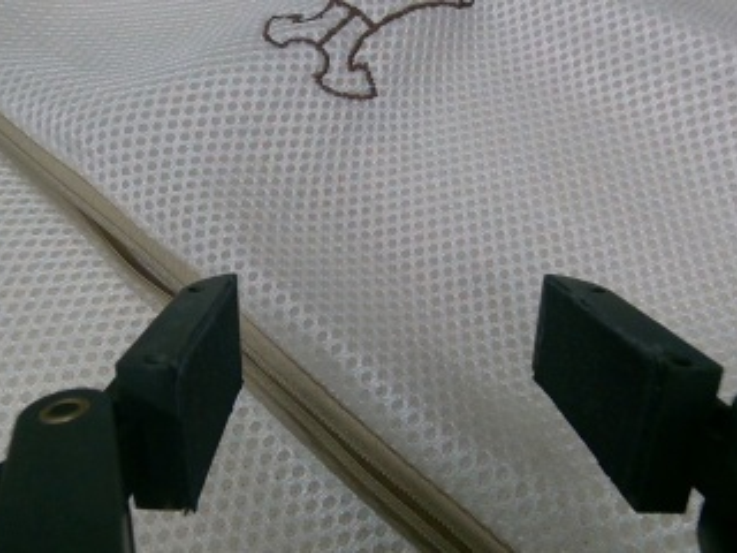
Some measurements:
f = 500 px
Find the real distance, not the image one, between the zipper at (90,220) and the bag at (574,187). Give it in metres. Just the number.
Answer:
0.144
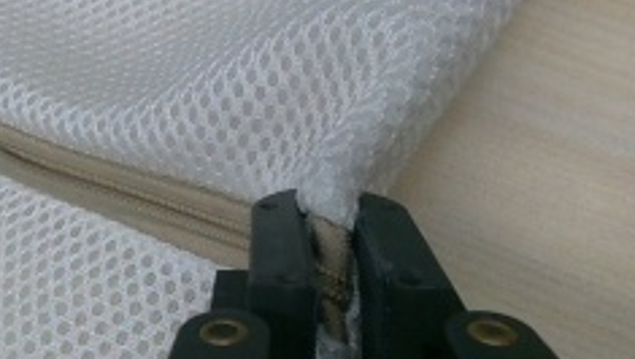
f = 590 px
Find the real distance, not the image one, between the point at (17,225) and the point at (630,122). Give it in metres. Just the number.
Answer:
0.149
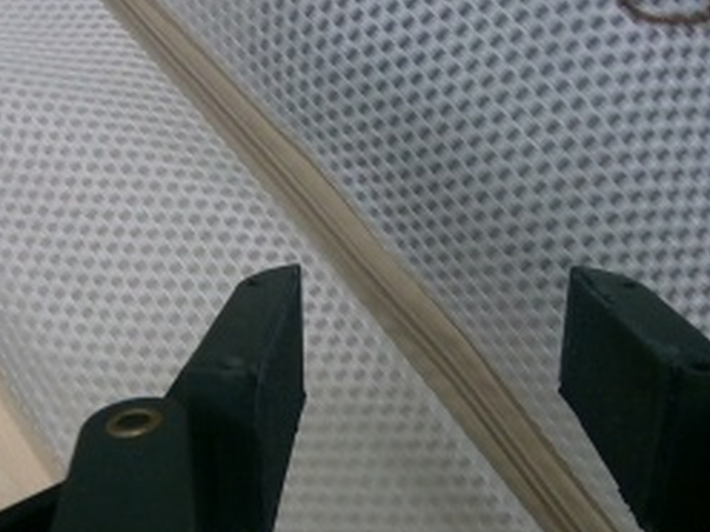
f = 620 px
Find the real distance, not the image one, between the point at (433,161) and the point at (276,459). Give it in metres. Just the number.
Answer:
0.097
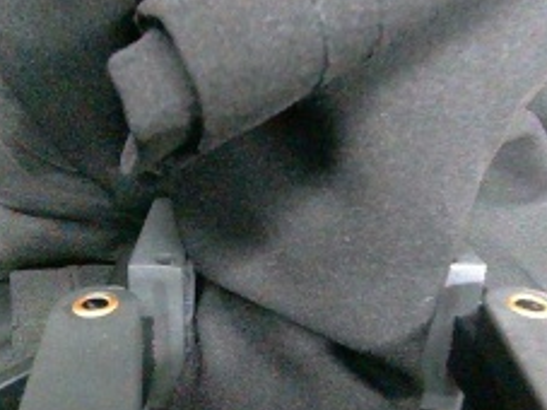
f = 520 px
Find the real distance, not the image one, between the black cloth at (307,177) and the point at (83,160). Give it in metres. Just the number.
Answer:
0.038
